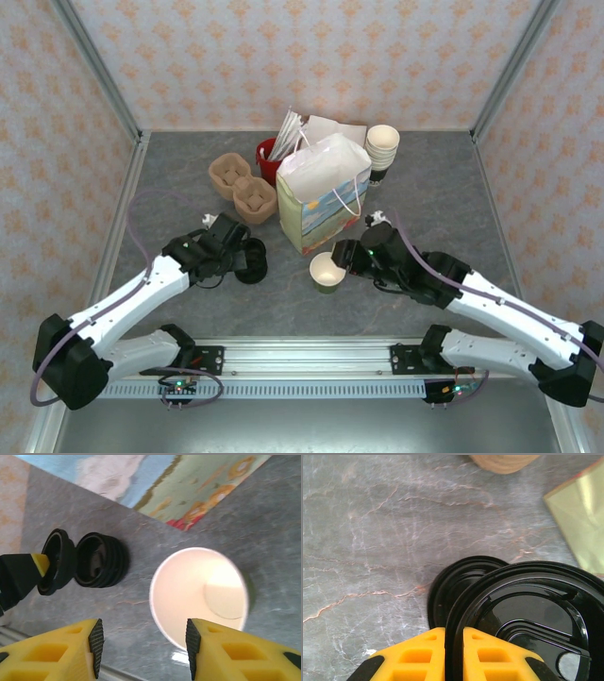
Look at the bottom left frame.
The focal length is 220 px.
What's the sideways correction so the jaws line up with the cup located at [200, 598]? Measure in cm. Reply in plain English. 7.2 centimeters right, approximately.
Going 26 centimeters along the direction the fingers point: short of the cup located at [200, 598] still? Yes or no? No.
